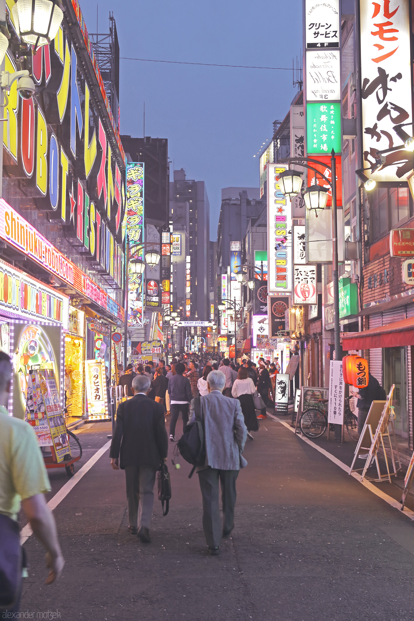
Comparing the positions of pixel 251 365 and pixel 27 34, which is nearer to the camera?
pixel 27 34

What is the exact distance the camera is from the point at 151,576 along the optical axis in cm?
556

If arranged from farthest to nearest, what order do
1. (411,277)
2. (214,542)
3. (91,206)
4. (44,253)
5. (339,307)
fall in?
1. (91,206)
2. (339,307)
3. (44,253)
4. (411,277)
5. (214,542)

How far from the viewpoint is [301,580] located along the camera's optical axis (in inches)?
215

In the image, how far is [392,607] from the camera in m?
4.82

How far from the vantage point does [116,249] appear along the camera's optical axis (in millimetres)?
38688

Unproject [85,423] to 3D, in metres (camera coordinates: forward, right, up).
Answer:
(21.00, -4.08, -3.78)

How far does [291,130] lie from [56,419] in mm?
27589

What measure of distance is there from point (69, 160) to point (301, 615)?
2038cm

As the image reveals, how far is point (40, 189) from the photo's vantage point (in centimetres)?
1558

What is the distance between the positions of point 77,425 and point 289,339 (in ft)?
75.1

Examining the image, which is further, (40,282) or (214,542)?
(40,282)

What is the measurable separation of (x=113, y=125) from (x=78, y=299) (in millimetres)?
13964

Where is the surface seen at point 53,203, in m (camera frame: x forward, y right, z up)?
(17.45, -4.28, 2.98)

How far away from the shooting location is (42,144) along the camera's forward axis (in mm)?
16406

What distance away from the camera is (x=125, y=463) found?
6.97 m

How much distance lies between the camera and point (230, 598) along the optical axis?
5.03 m

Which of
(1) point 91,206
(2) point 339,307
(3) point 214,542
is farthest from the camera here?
(1) point 91,206

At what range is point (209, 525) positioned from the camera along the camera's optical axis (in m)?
6.31

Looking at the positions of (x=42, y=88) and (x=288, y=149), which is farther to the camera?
(x=288, y=149)

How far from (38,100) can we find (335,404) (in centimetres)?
1131

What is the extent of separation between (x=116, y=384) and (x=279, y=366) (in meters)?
23.8

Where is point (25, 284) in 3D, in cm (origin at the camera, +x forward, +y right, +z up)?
(1466, -426, 62)
